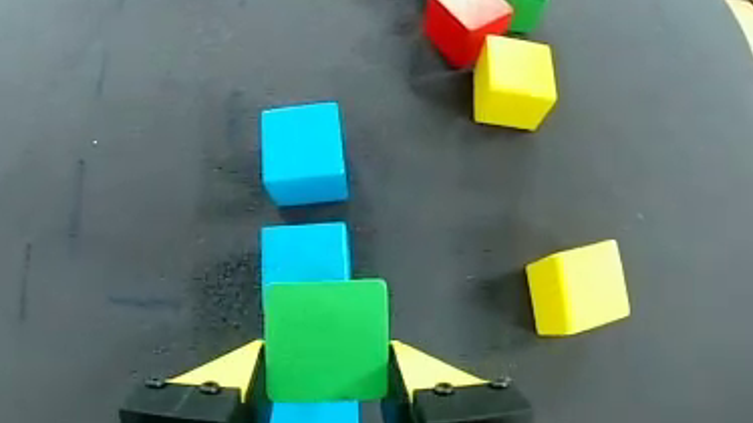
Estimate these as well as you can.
> What's the green cube near <327, 327>'s width in centimeters? Just the number.
3.0
> Which is farther out, the green cube near <327, 327> or the blue cube near <303, 162>?
blue cube
> How much is the distance from the yellow cube near <576, 287> to the blue cube near <303, 162> in centimeters? Just the number.
11.1
> How far away does the yellow cube near <576, 287> sit from the point where this was shot in centimeters? Just the number.
13.0
